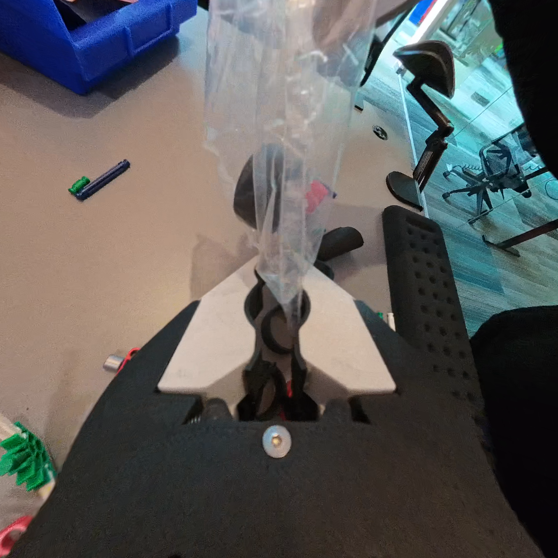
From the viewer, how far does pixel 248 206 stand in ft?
0.306

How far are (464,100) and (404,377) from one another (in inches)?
206.57

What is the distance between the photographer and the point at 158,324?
0.179m

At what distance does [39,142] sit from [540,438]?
490mm

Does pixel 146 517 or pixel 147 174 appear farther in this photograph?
pixel 147 174

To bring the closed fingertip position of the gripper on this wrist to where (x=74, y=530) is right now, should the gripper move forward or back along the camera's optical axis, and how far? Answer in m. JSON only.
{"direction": "back", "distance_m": 0.113}

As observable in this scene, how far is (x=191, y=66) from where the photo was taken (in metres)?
0.300

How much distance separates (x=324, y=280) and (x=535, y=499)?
27.7 cm

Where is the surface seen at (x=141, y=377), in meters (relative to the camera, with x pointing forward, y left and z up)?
(0.066, 0.039, -0.028)

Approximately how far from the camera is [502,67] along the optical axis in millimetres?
3504

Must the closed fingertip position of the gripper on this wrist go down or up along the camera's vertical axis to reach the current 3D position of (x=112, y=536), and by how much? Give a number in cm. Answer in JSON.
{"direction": "down", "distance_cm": 5.7}

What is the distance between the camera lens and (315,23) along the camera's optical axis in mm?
61

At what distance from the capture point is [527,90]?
0.199 meters

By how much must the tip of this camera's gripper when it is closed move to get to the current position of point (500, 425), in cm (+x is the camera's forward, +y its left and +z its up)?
(7.8, -21.7, -15.9)

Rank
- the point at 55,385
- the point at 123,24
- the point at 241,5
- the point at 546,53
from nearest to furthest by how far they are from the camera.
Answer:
the point at 241,5 → the point at 55,385 → the point at 546,53 → the point at 123,24

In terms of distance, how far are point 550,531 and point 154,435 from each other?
1.030ft

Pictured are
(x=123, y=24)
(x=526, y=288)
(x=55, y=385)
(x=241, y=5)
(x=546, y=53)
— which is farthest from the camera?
(x=526, y=288)

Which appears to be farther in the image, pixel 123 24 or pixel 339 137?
pixel 123 24

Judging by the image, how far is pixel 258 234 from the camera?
9.1 cm

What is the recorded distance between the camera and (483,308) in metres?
1.977

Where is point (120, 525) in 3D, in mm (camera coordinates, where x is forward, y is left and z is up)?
(39, 26, -41)

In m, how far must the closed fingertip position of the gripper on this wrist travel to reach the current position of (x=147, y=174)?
0.165

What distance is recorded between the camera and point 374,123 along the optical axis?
1.400 feet

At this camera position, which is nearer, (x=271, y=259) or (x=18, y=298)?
(x=271, y=259)

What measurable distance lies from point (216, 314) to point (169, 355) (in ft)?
0.070

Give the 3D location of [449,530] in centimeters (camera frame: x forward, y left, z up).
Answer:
(3.8, -2.8, -4.1)

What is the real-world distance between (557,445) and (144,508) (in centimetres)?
30.3
